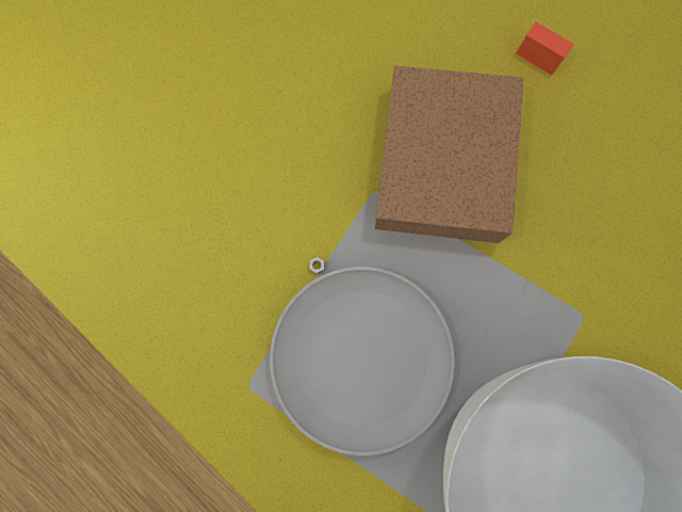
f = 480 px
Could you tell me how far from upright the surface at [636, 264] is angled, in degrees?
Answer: roughly 90 deg
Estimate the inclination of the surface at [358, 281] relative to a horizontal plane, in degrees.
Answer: roughly 38 deg
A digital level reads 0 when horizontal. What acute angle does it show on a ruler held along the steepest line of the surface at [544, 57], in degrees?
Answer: roughly 90 deg
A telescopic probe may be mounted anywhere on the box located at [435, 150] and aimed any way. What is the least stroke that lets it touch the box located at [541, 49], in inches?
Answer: roughly 2.2 in
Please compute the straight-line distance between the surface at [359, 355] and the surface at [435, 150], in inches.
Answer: roughly 9.3 in
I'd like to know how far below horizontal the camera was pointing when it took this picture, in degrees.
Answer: roughly 80 deg
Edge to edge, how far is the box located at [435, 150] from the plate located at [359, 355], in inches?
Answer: roughly 1.9 in
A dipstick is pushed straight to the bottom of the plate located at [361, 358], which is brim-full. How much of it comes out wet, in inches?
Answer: roughly 0.8 in
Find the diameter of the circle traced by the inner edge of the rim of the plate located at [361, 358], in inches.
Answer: roughly 7.4 in
